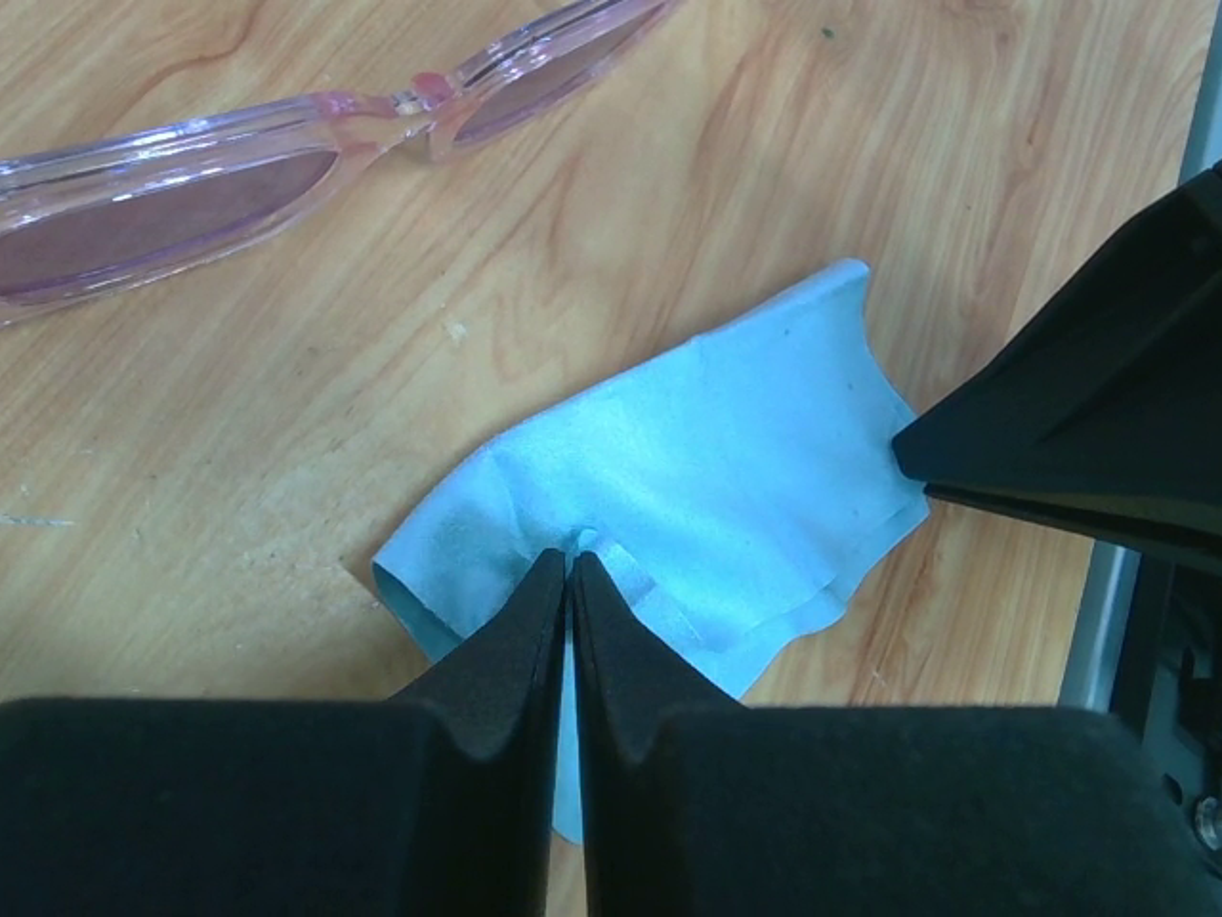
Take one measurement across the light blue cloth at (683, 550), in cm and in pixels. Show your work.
Physical size ≈ 7.0 cm
Opposite edges: (600, 384), (751, 684)
Apparent size = √((751 - 600)² + (684 - 384)²) = 336 px
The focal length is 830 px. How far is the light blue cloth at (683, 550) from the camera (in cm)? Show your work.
Distance from the camera = focal length · physical size / apparent size = 830 · 7.0 / 336 = 17.3 cm
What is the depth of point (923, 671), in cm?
19.8
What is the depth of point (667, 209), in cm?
18.5
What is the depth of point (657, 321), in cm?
17.8
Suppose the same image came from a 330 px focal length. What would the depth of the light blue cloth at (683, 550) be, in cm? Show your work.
Distance from the camera = focal length · physical size / apparent size = 330 · 7.0 / 336 = 6.9 cm
